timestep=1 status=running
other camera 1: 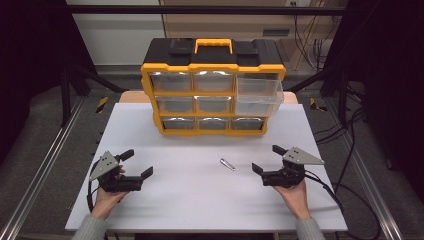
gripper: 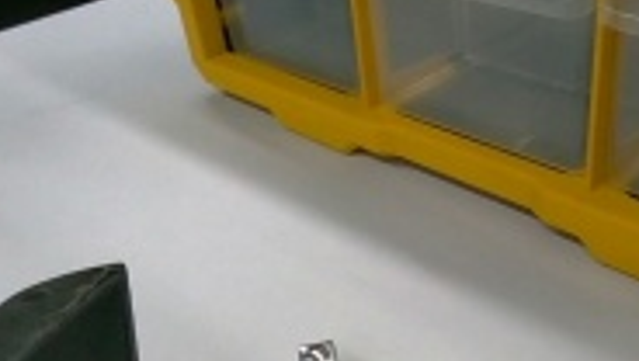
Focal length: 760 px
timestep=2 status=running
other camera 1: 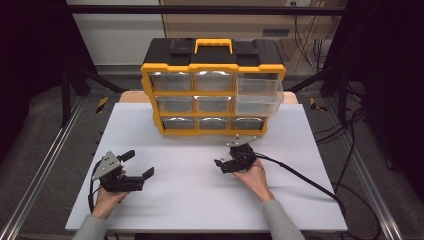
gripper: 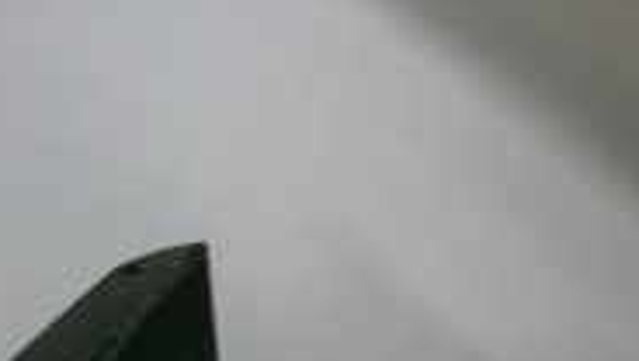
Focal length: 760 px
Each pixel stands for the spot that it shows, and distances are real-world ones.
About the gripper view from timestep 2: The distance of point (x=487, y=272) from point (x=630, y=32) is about 3 in.
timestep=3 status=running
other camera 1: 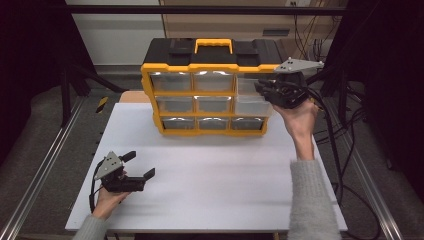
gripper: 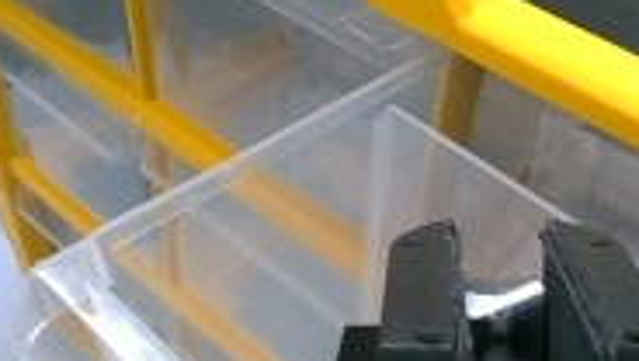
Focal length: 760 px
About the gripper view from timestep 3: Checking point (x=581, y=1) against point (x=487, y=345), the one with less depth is point (x=487, y=345).
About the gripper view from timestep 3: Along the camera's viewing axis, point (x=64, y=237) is 15 in out.
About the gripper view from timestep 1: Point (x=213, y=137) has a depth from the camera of 16 in.
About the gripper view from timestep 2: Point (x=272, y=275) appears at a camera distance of 6 in.
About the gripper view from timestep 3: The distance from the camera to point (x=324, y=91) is 8 in.
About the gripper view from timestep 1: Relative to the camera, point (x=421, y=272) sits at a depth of 11 in.
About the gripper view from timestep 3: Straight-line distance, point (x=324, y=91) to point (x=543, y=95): 3 in.
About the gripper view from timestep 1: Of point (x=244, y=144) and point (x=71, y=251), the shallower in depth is point (x=71, y=251).
